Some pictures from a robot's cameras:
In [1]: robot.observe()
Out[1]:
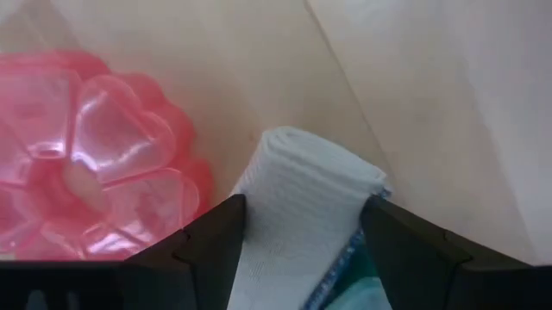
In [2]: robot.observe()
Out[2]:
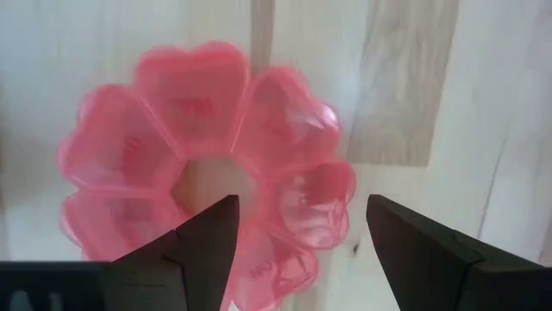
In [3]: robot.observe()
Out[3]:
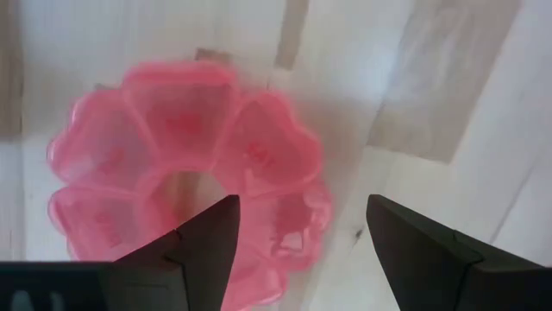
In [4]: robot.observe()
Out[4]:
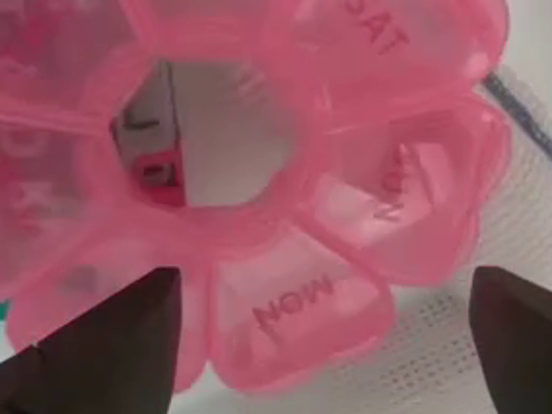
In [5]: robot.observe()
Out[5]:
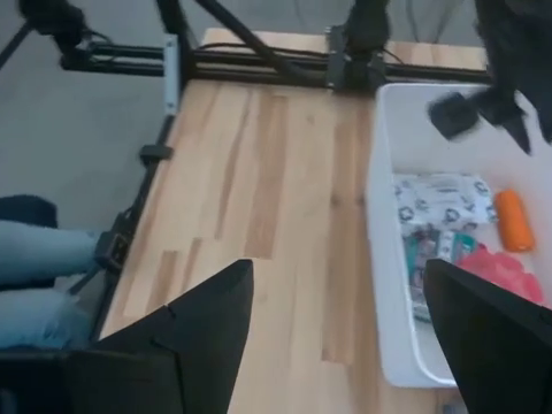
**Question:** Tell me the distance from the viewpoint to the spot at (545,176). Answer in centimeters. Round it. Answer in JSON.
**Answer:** {"answer_cm": 55}

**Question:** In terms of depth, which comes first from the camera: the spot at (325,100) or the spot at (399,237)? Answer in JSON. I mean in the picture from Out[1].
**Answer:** {"answer": "spot at (399,237)"}

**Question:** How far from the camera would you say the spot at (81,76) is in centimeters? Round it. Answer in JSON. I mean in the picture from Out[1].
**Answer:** {"answer_cm": 11}

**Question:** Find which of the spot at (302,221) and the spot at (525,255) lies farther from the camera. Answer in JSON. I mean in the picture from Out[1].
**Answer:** {"answer": "spot at (525,255)"}

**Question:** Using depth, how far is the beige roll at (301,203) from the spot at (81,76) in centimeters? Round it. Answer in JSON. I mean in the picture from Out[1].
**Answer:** {"answer_cm": 10}

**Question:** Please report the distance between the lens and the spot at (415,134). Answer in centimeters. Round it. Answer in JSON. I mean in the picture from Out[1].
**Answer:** {"answer_cm": 12}

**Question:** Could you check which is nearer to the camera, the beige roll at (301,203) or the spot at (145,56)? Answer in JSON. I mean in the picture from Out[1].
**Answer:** {"answer": "beige roll at (301,203)"}

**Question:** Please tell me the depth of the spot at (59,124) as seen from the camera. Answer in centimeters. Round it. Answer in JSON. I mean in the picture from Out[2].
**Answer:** {"answer_cm": 13}

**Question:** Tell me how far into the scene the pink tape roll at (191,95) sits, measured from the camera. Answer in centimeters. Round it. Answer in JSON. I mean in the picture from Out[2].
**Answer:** {"answer_cm": 11}

